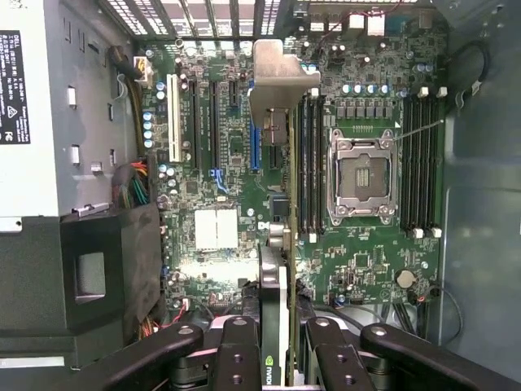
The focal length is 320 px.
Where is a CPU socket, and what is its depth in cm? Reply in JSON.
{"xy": [362, 164], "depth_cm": 34.2}
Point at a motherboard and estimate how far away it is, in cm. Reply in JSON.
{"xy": [368, 203], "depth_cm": 34.5}
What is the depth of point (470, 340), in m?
0.313
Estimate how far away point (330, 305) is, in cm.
35.4
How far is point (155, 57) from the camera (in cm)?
32.5
